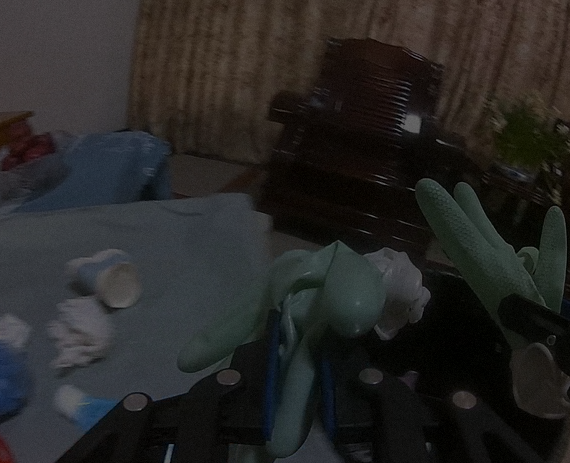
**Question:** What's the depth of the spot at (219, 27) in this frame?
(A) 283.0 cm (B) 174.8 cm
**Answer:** (B) 174.8 cm

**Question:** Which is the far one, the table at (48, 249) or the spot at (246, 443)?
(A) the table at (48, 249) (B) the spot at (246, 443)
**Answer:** (A) the table at (48, 249)

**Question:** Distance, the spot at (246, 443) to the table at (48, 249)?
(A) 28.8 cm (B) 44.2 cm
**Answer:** (B) 44.2 cm

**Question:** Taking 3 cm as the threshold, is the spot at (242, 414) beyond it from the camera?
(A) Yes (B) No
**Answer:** (A) Yes

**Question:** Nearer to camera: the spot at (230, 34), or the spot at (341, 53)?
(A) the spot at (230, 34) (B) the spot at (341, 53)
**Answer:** (B) the spot at (341, 53)

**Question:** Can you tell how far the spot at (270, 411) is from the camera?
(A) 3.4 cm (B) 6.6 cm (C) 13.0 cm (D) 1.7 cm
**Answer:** (B) 6.6 cm

